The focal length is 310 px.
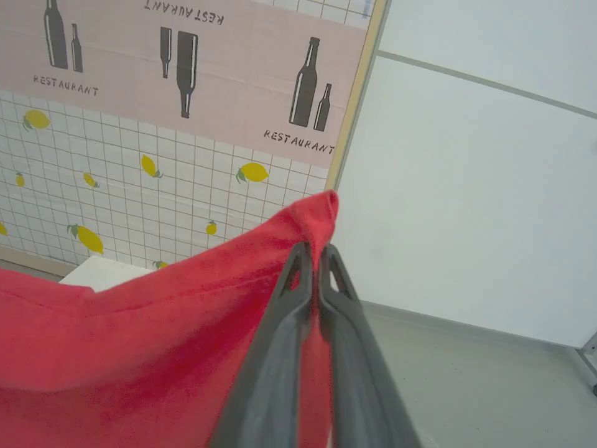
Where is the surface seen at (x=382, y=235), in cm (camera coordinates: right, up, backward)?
(28.3, -4.0, -103.0)

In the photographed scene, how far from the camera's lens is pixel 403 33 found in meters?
0.761

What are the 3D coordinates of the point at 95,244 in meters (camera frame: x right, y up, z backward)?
(-0.642, -0.064, -0.971)

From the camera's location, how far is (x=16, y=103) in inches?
30.34

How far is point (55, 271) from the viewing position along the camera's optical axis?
3.470 ft

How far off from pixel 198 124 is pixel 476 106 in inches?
28.98

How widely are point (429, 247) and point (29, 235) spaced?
4.348ft

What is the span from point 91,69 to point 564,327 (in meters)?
1.733

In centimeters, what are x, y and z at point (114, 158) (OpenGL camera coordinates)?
(-49.0, 17.3, -81.6)

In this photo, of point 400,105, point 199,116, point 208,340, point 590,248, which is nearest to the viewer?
point 208,340

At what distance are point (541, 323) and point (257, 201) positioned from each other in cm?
116.2

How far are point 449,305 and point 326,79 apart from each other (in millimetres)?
924

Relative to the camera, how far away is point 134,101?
0.736m

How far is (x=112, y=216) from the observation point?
0.908 m

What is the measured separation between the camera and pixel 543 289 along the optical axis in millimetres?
1054

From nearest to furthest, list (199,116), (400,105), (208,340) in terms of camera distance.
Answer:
1. (208,340)
2. (199,116)
3. (400,105)

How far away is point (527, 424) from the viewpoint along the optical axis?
3.004ft

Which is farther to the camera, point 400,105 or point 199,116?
point 400,105

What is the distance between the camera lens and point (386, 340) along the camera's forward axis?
1113 millimetres

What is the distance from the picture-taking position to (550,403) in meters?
0.991

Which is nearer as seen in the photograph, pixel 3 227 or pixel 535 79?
pixel 535 79

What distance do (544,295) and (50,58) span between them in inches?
64.87

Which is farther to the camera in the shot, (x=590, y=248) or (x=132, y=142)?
(x=590, y=248)
